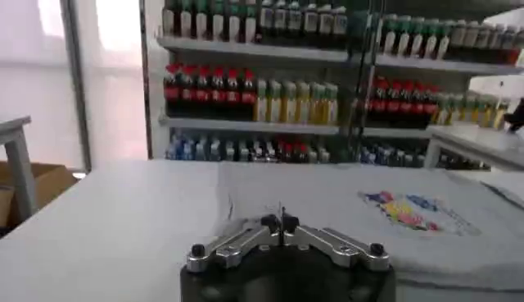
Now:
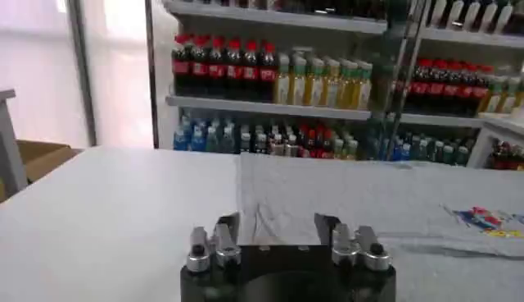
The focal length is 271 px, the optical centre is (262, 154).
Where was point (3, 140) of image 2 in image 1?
[19, 161]
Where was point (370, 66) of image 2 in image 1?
[335, 88]
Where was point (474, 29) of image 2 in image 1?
[420, 56]
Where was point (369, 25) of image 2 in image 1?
[334, 54]
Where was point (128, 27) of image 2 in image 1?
[122, 57]
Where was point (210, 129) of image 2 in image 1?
[198, 146]
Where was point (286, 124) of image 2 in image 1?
[266, 140]
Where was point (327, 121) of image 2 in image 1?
[302, 136]
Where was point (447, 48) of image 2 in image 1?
[404, 70]
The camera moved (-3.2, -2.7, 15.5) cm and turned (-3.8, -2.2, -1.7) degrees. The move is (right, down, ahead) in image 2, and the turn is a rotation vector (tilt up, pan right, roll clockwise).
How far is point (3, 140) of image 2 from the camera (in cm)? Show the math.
Match in image 1: (19, 161)
Lens distortion: small
Without the rotation = (19, 161) rotated by (3.8, 2.2, 1.7) degrees = (37, 136)
Shift in x = 37 − 3 = 34 px
Pixels from centre = 37 − 262 = -225 px
Depth = (focal length × move right − pixels from centre × move ahead) ÷ shift = (271 × (-3.2) − (-225) × 15.5) ÷ 34 = (-867.2 − (-3487.5)) ÷ 34 = 2620.3 ÷ 34 = 77.1 cm
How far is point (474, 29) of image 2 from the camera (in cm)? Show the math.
Match in image 1: (420, 56)
Lens distortion: small
Without the rotation = (420, 56) rotated by (3.8, 2.2, 1.7) degrees = (442, 38)
Shift in x = 442 − 474 = -32 px
Pixels from centre = 442 − 262 = 180 px
Depth = (focal length × move right − pixels from centre × move ahead) ÷ shift = (271 × (-3.2) − 180 × 15.5) ÷ (-32) = (-867.2 − 2790) ÷ (-32) = -3657.2 ÷ (-32) = 114.3 cm
